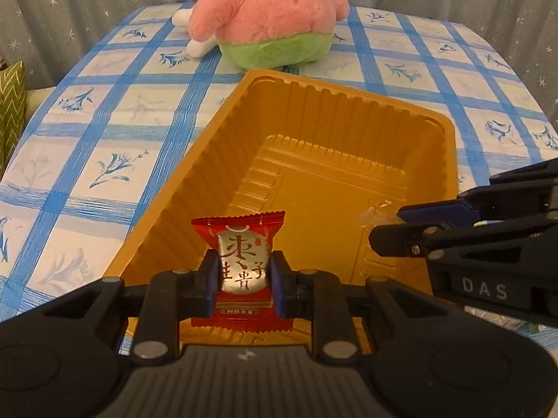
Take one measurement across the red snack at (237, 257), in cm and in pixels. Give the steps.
Physical size ~ 5.9 cm
Edge pixels: (235, 216), (242, 330)
Apparent size = sqrt((242 - 235)**2 + (330 - 216)**2) = 114 px
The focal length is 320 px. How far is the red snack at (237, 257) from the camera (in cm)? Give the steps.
Depth = focal length * physical size / apparent size = 320 * 5.9 / 114 = 16.6 cm
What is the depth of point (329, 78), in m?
0.415
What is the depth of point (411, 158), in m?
0.298
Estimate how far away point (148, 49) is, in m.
0.501
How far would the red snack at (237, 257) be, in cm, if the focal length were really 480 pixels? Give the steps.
Depth = focal length * physical size / apparent size = 480 * 5.9 / 114 = 24.8 cm
